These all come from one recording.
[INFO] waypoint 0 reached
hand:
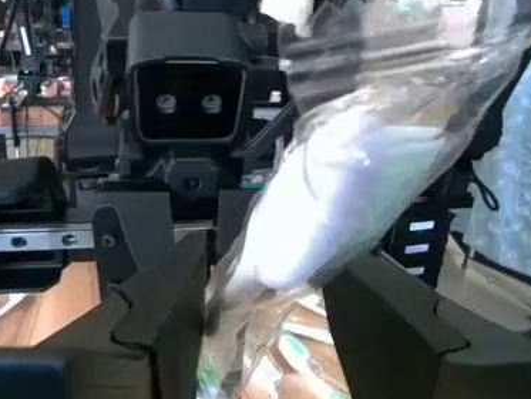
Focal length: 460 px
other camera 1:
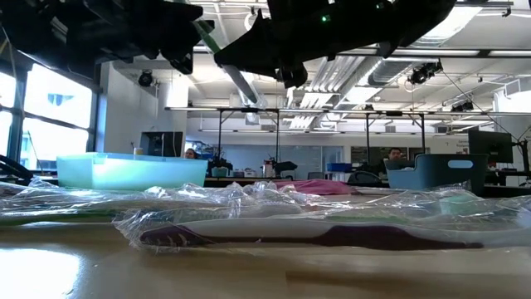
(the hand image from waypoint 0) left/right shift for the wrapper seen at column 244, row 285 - left 0.6 cm
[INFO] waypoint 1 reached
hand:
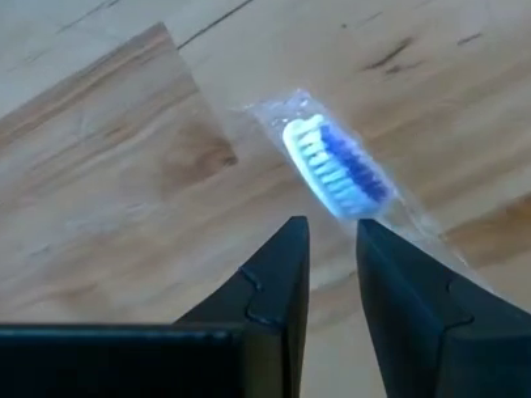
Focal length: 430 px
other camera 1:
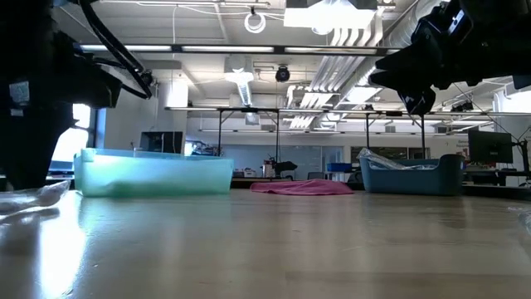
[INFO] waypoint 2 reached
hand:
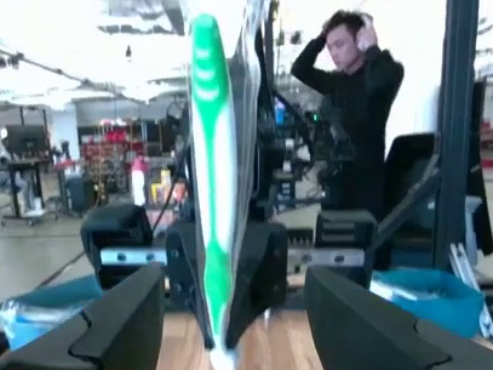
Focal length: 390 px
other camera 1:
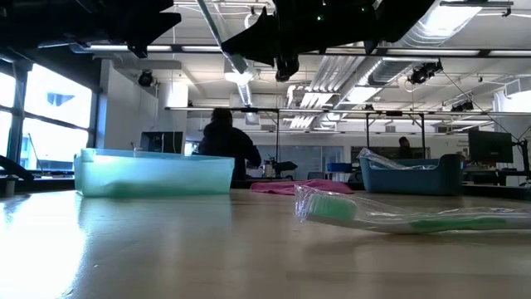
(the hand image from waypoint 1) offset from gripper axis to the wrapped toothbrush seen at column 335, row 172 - right 0.2 cm, then up 1.6 cm
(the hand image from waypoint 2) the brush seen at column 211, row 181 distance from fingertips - 3.8 cm
